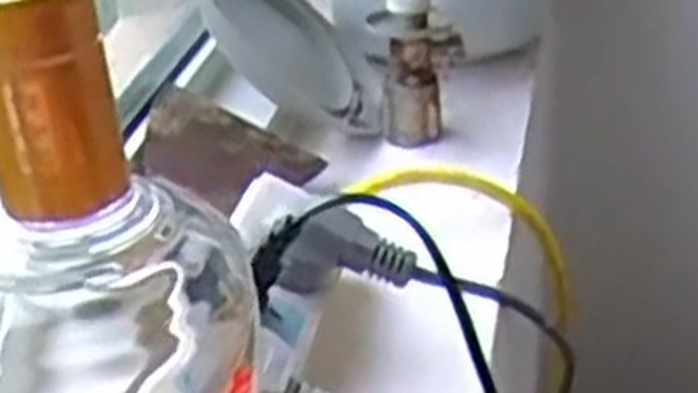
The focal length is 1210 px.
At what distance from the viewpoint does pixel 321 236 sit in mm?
470

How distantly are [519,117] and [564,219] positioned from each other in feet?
1.150

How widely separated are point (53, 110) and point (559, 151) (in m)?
0.707

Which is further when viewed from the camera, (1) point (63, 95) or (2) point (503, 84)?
(2) point (503, 84)

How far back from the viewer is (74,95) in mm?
282

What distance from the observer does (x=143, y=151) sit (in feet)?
1.877

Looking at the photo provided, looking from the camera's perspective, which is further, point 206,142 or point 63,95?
point 206,142

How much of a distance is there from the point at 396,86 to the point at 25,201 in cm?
36.9

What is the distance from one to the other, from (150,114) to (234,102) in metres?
0.055

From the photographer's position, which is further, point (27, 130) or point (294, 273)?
point (294, 273)

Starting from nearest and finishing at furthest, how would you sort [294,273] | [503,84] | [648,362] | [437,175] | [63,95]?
[63,95] → [294,273] → [437,175] → [503,84] → [648,362]

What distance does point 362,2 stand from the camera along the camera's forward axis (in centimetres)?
69.4

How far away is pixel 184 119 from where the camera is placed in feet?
1.941

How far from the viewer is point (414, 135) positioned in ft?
2.130

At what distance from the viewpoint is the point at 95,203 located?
291 millimetres

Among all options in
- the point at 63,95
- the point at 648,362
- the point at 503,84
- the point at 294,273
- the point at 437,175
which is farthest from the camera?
the point at 648,362

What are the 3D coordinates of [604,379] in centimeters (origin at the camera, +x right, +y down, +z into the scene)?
(21.6, 15.5, 102.3)

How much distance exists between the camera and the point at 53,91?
27.6cm

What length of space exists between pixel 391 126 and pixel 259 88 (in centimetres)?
7.6

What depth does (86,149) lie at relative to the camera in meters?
0.287

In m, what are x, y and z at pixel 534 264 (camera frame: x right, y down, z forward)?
(0.092, 0.034, 0.600)

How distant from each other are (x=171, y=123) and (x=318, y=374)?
163 mm

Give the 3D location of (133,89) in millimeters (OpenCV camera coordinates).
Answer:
(-110, -55, 626)
